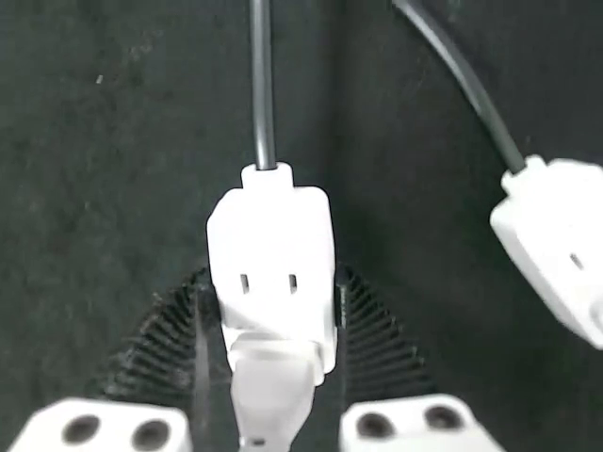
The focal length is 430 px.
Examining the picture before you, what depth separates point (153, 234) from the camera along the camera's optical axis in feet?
0.439

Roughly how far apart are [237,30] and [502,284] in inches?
4.47

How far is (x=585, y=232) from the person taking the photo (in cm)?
11.3

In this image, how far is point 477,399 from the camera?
0.497 feet

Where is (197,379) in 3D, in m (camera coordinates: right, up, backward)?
(-0.021, -0.033, -0.089)

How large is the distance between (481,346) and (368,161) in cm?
7.5

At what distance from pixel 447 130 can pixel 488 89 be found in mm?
16

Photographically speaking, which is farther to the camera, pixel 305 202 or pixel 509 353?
pixel 509 353

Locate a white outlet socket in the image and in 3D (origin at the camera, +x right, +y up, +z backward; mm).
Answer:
[271, 250], at (-6, -8, -105)

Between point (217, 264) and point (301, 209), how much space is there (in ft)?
0.085

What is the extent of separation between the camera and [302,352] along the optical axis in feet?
0.358

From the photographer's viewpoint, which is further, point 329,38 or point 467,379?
point 467,379

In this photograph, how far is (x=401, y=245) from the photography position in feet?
0.448

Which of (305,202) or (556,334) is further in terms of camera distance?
(556,334)

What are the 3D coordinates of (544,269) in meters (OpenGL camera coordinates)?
(0.067, -0.014, -0.116)

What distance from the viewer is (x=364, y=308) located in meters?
0.107

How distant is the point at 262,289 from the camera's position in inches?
4.28

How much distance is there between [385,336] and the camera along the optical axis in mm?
98
